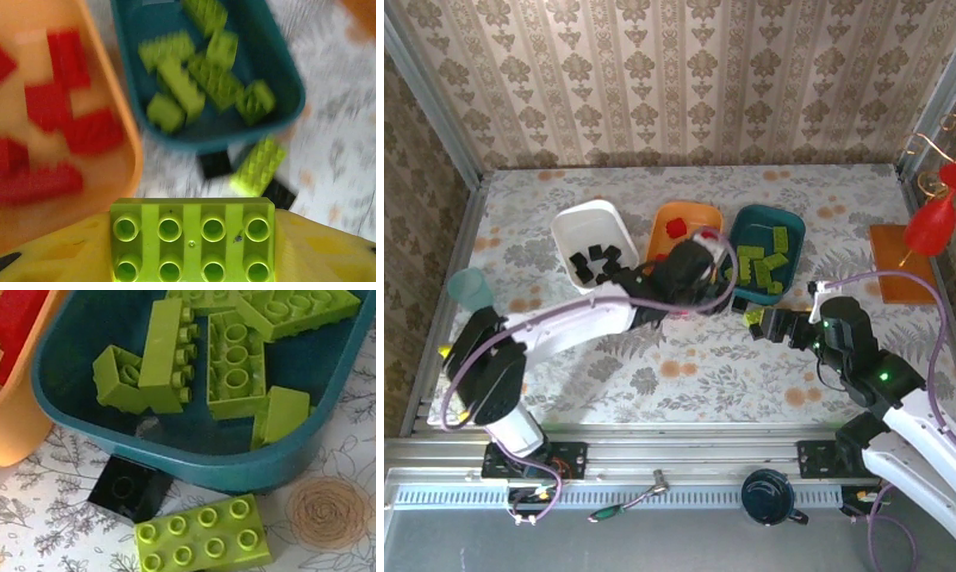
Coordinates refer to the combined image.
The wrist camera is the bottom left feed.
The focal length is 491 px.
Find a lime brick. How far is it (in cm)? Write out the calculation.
Location: (202, 533)
Edges: (137, 551), (263, 528)
Size in pixels = sqrt((263 - 137)**2 + (551 - 528)**2) = 128 px
True size ~ 6.4 cm
Depth = focal length * true size / size in pixels = 491 * 6.4 / 128 = 24.6 cm
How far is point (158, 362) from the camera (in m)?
0.28
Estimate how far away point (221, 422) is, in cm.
28.5
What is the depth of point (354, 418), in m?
0.26
